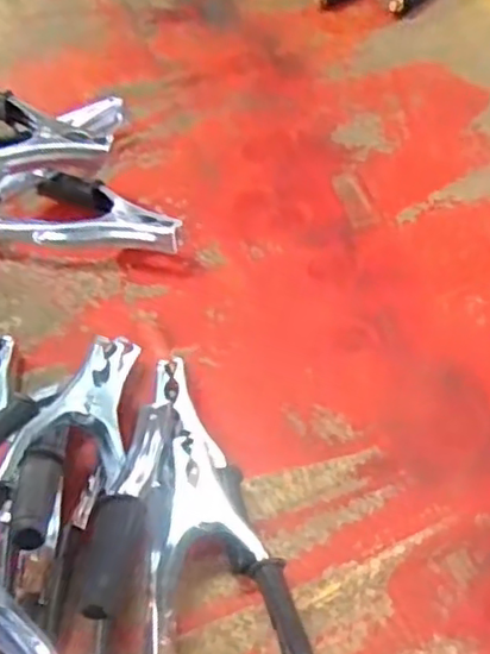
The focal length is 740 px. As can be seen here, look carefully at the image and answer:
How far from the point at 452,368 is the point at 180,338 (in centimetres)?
19.0

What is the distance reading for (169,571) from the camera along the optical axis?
1.285 feet

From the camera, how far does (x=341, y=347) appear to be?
0.518 m

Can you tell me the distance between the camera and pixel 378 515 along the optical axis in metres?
0.433

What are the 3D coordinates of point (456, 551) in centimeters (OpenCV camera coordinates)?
(12.4, 13.1, 41.3)

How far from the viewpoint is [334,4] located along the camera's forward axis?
765 mm

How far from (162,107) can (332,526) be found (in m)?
0.423

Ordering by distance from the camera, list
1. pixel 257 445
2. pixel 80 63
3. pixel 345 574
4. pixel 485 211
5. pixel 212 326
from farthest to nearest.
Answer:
pixel 80 63, pixel 485 211, pixel 212 326, pixel 257 445, pixel 345 574

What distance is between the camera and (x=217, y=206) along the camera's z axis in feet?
2.013

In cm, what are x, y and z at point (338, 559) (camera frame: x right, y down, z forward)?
(5.4, 13.6, 41.7)

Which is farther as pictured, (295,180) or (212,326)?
(295,180)

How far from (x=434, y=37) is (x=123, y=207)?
0.359m

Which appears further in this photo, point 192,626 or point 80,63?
point 80,63

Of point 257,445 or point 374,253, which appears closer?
point 257,445

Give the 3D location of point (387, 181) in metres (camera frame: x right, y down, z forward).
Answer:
(0.116, -0.116, 0.622)

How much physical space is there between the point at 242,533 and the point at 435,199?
1.111 feet

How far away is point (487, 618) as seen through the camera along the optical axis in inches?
15.22

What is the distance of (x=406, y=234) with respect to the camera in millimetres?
583

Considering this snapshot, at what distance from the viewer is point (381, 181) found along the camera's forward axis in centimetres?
62.3

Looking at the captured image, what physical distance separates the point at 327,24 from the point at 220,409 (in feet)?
1.423

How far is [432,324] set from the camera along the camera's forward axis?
526 millimetres

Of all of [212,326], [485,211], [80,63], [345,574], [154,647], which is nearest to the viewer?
[154,647]

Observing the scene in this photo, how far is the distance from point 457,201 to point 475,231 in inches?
1.44
